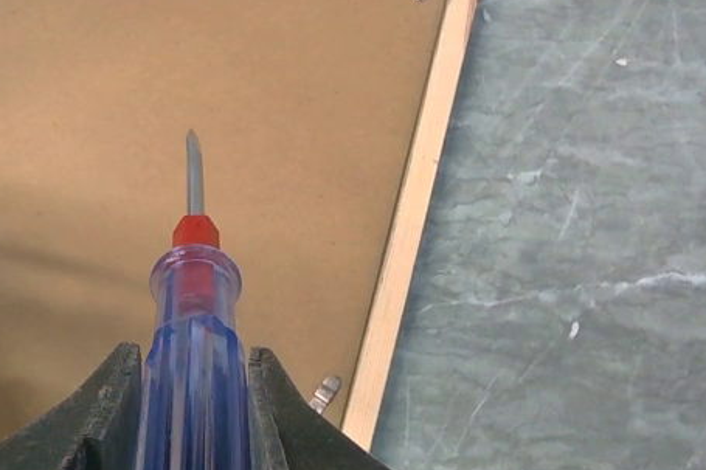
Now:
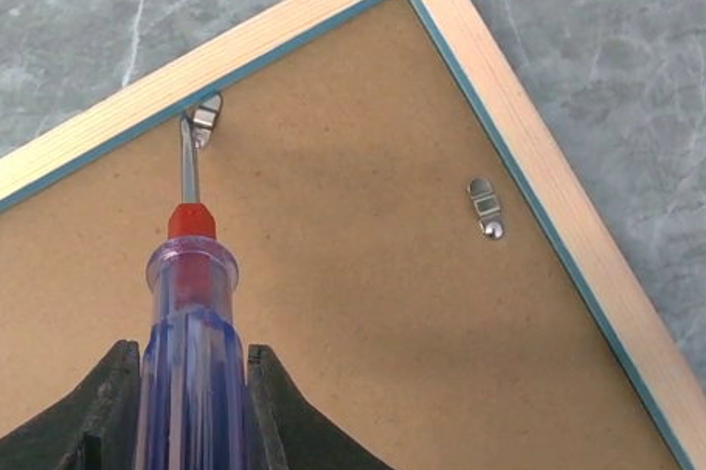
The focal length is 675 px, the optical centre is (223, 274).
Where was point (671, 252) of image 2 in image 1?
out of view
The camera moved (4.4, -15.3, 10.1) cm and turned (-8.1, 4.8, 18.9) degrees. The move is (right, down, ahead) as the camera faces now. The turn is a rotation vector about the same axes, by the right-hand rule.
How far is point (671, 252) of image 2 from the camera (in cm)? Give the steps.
Same point in image 1: out of view, so can't triangulate
Depth by eye ~ 23.6 cm
